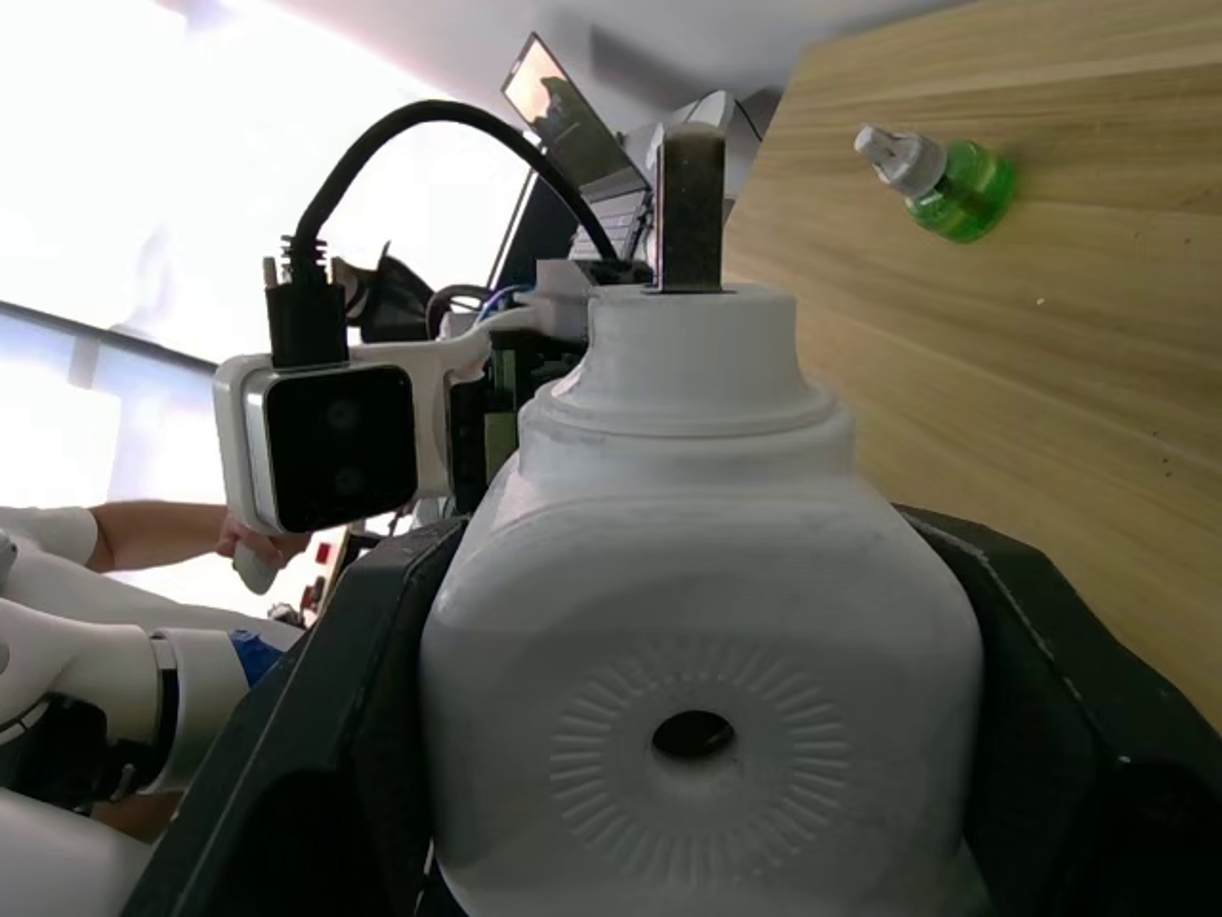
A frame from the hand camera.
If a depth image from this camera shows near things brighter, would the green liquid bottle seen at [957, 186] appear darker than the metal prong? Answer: Yes
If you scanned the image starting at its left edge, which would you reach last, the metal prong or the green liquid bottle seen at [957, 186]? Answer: The green liquid bottle
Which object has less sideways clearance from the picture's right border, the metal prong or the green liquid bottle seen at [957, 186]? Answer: The green liquid bottle
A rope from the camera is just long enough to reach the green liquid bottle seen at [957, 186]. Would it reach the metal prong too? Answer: Yes
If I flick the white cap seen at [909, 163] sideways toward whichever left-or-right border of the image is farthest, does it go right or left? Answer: Left
